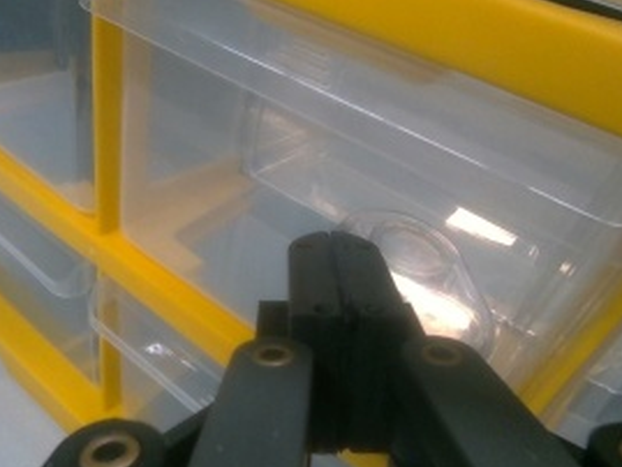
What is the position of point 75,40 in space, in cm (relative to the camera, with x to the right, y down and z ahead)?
(-6.4, -5.2, 13.2)

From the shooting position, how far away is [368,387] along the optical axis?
79 millimetres

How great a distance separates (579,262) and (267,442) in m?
0.059

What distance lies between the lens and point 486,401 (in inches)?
2.51

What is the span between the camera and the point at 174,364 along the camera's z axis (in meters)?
0.147

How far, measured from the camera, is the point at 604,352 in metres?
0.087

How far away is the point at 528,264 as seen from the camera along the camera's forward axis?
2.84 inches

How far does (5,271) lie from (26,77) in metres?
0.112

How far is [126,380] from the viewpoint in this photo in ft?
0.634

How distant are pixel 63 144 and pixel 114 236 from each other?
34 mm

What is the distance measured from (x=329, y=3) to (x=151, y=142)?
0.070 metres

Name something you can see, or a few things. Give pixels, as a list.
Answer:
- clear drawer (442,193)

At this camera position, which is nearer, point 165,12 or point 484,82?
point 484,82

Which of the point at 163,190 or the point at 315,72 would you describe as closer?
the point at 315,72

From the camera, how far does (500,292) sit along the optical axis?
0.077 metres

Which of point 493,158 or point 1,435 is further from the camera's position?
point 1,435

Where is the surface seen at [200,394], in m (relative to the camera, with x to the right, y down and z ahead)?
(-0.031, 0.045, 0.138)

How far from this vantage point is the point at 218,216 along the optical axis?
0.374ft
